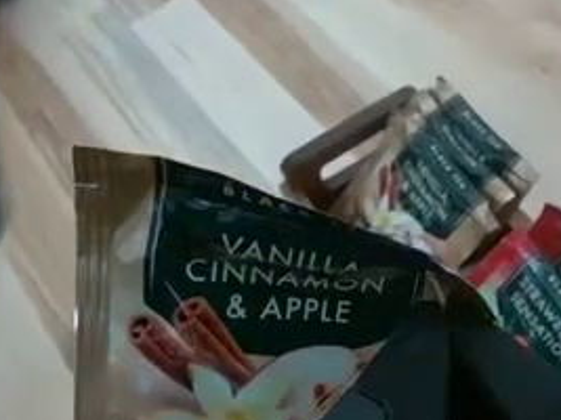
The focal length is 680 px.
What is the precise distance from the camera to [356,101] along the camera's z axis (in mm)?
383

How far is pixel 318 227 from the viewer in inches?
4.19

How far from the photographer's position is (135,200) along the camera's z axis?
0.364 feet

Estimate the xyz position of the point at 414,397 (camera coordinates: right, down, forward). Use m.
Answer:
(0.014, 0.020, 0.072)

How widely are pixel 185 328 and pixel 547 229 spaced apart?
17.6 cm

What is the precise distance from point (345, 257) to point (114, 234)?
0.037 meters

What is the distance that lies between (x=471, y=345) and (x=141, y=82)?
0.369m

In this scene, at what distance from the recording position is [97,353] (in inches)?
4.51

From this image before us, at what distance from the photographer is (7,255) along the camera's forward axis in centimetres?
38.5

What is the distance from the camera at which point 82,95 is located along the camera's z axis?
1.417 ft

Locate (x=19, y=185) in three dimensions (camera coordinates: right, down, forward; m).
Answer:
(-0.143, -0.013, 0.407)

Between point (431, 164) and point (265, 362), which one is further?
point (431, 164)

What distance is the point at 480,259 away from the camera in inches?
10.06

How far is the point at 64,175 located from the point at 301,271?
1.054ft

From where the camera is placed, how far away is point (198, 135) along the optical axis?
396 mm

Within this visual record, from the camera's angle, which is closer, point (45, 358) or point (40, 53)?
point (45, 358)

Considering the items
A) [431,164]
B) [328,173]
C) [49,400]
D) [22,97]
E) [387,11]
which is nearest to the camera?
[431,164]

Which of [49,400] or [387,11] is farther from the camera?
[387,11]

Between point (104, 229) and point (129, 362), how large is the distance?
0.071ft

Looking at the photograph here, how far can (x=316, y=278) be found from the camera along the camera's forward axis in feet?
0.352

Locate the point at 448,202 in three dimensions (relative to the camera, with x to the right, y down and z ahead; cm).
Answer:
(6.7, -0.3, 26.6)

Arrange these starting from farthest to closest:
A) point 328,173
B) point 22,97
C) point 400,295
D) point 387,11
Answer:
point 22,97, point 387,11, point 328,173, point 400,295

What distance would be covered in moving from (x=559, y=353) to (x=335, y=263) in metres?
0.155
